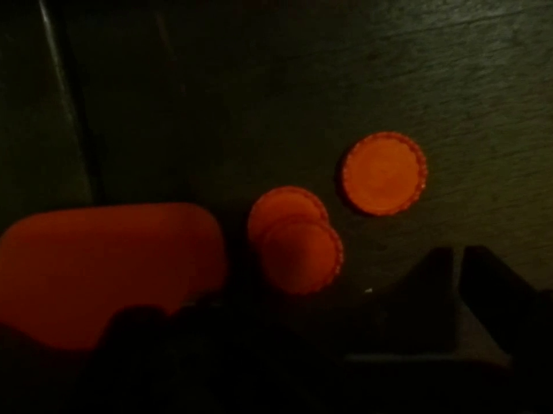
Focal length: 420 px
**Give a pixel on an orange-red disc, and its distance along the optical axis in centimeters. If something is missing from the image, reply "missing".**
(385, 173), 15.6 cm

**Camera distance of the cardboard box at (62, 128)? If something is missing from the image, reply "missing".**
missing

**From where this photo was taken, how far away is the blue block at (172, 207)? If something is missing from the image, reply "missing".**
missing

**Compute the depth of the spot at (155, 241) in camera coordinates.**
Approx. 15.7 cm.

